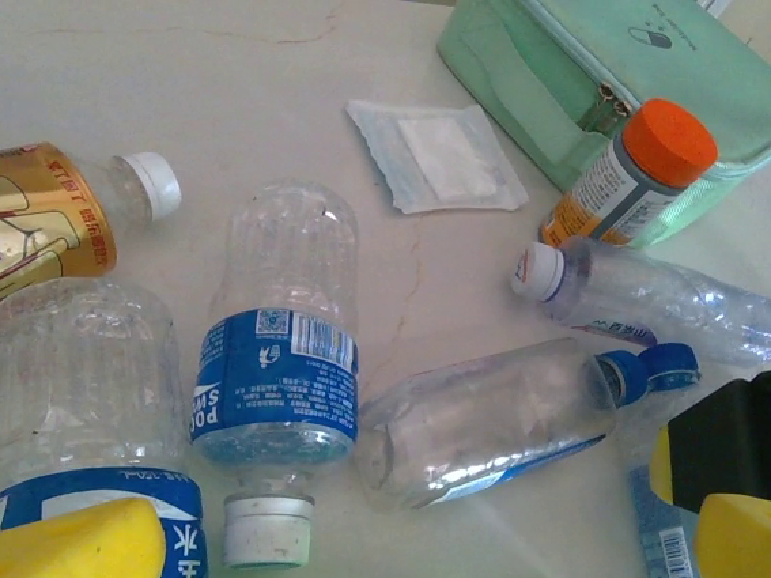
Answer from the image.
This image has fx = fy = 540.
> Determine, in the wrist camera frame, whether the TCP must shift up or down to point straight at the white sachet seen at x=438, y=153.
up
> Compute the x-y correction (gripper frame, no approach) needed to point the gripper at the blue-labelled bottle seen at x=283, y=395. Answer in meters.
0.049m to the left and 0.031m down
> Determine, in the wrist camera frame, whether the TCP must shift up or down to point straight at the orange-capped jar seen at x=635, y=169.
up
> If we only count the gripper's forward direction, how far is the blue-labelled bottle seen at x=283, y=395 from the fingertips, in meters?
0.088m
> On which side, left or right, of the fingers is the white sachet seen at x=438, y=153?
right
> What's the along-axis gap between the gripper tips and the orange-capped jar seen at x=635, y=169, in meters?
0.237m
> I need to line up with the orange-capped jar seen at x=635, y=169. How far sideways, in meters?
0.118m to the right
